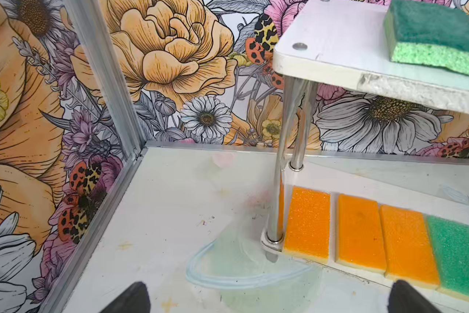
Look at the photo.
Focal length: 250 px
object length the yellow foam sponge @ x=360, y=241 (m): 0.114
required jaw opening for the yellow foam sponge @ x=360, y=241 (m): 0.071
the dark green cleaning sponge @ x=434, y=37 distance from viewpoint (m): 0.178
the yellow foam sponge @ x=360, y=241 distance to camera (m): 0.378
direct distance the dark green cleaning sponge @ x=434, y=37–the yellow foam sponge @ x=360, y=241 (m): 0.285
